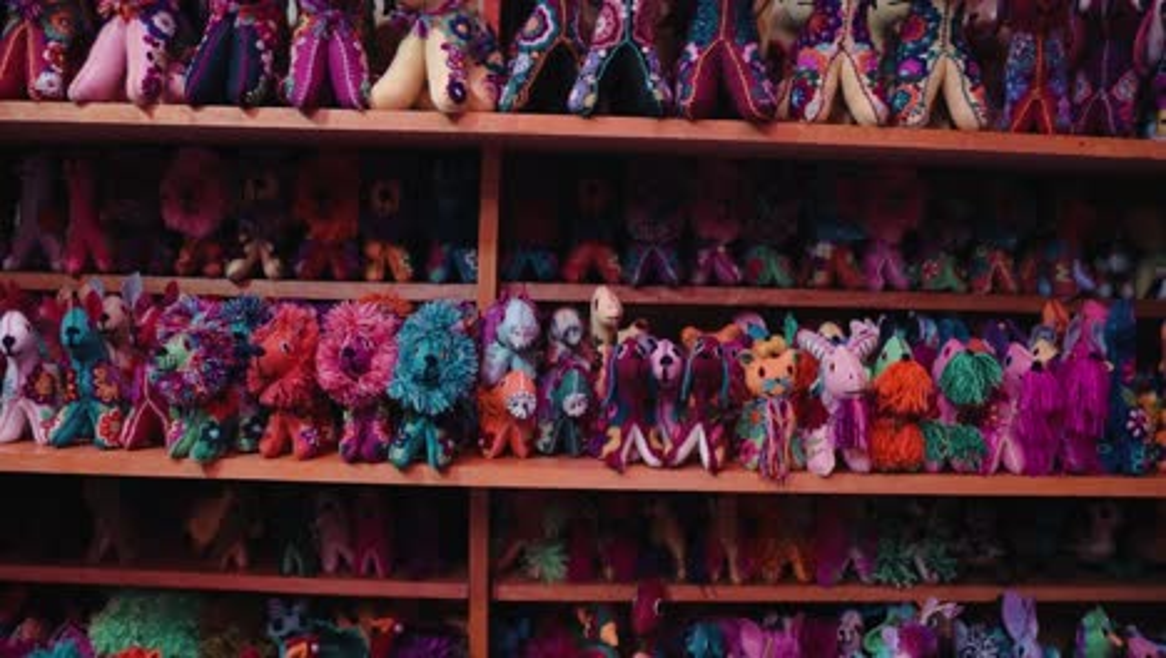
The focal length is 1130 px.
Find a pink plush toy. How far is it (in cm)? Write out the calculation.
Location: (360, 372)
Opposite edges: (360, 302), (362, 459)
Apparent span = √((362 − 360)² + (459 − 302)²) = 157 px
Physical span ≈ 17.0 cm
Distance from the camera = focal length × physical span / apparent span = 1130 × 17.0 / 157 = 122.4 cm
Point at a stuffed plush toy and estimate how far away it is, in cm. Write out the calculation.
Location: (432, 382)
Opposite edges: (429, 464), (442, 302)
Apparent span = √((442 − 429)² + (464 − 302)²) = 163 px
Physical span ≈ 17.5 cm
Distance from the camera = focal length × physical span / apparent span = 1130 × 17.5 / 163 = 121.3 cm
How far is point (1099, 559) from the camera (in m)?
1.438
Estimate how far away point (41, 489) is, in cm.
146.3
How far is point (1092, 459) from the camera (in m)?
1.279
